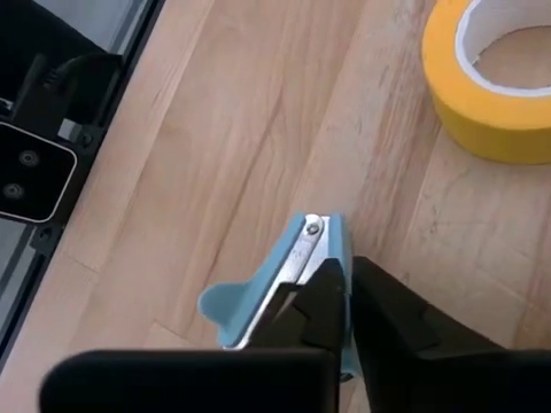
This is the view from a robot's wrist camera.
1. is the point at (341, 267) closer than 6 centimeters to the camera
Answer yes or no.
no
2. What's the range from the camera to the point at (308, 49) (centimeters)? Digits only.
17
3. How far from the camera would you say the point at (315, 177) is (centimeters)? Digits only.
15
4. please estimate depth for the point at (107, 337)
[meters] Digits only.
0.19
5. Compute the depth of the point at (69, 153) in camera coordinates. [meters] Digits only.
0.22
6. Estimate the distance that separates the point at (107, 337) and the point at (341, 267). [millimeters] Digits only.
140
